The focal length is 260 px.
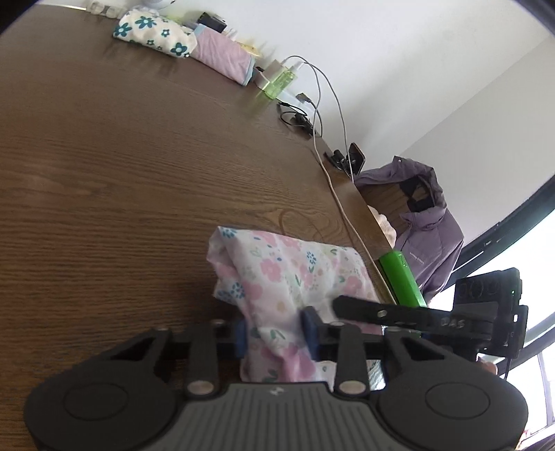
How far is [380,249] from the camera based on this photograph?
478 millimetres

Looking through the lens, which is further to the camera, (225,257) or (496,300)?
(496,300)

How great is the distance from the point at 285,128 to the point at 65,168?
1.461 feet

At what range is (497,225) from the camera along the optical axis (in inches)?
35.15

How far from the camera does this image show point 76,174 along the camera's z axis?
0.13m

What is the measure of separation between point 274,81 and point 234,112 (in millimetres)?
296

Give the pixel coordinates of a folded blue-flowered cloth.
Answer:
(156, 33)

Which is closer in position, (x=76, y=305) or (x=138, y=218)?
(x=76, y=305)

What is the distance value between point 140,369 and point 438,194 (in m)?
1.01

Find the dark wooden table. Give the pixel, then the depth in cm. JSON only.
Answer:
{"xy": [121, 173], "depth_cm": 16.1}

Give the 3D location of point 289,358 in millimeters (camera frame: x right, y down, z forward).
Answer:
(6, 53, 118)

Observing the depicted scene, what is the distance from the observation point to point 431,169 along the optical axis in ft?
2.76

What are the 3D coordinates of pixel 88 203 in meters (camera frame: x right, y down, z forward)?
(-0.121, -0.030, 0.131)

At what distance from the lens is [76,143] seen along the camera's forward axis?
0.458 ft

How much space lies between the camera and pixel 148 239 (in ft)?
0.50

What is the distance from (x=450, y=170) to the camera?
1051mm

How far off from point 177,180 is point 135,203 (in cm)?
5.0

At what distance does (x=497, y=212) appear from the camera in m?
0.89

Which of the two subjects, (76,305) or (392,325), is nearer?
(76,305)
